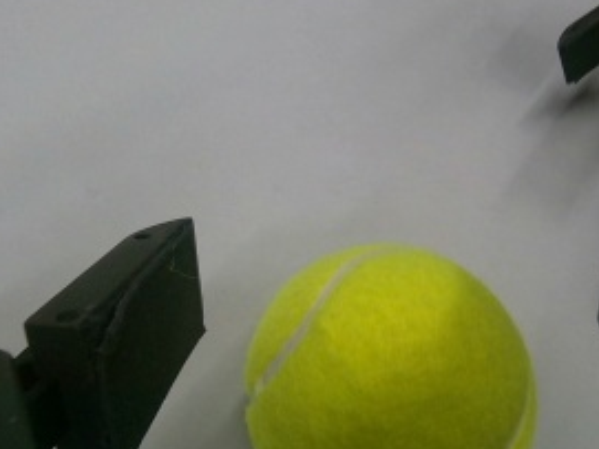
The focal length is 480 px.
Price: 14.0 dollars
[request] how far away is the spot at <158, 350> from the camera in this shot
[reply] approx. 8.2 centimeters
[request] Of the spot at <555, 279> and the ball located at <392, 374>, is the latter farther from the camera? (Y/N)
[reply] N
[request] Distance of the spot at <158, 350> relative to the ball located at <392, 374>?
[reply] approx. 4.0 centimeters
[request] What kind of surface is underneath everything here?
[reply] A plain, pale grey surface
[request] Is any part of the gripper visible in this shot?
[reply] Yes, its dark fingers can be seen near the edges of the photo.
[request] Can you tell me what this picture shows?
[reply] A bright yellow-green tennis ball rests on a plain pale surface, with dark gripper fingers visible at the left and upper right.
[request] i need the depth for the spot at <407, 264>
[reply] approx. 9.7 centimeters
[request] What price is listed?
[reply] The listed price is 14.0 dollars.
